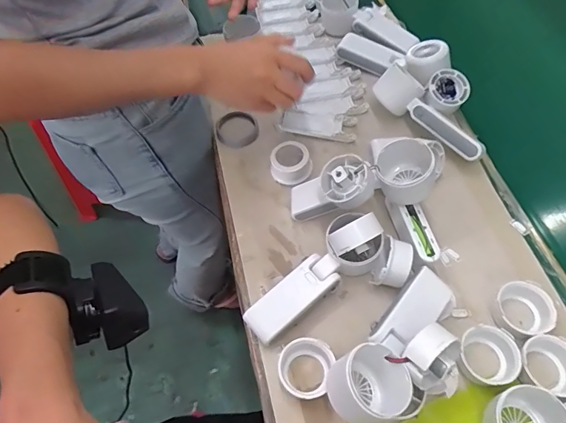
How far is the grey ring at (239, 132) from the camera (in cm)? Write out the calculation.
Edge pixels: (215, 129), (259, 129)
Real size ≈ 6.0 cm
Apparent size = 259 − 215 = 44 px
Focal length ≈ 410 px
Distance = focal length × real size ÷ apparent size = 410 × 6.0 ÷ 44 = 55.9 cm
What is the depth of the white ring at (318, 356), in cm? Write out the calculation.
Edge pixels: (306, 337), (306, 400)
Real size ≈ 6.0 cm
Apparent size = 400 − 337 = 63 px
Distance = focal length × real size ÷ apparent size = 410 × 6.0 ÷ 63 = 39.0 cm
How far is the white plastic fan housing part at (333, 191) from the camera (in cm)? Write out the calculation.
Edge pixels: (290, 197), (376, 177)
Real size ≈ 9.8 cm
Apparent size = √((376 − 290)² + (197 − 177)²) = 88 px
Distance = focal length × real size ÷ apparent size = 410 × 9.8 ÷ 88 = 45.7 cm
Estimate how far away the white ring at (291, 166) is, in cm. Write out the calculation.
Edge pixels: (290, 140), (290, 186)
Real size ≈ 5.7 cm
Apparent size = 186 − 140 = 46 px
Distance = focal length × real size ÷ apparent size = 410 × 5.7 ÷ 46 = 50.8 cm
